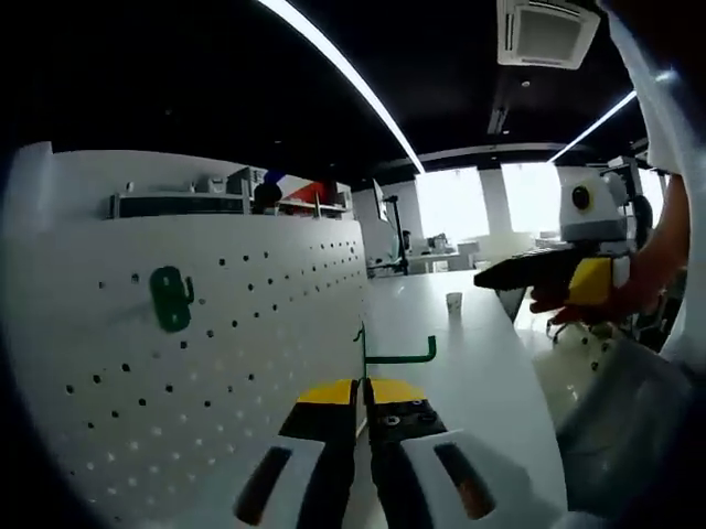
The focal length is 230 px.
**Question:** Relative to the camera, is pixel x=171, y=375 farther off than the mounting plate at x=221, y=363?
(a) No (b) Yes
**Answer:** (a) No

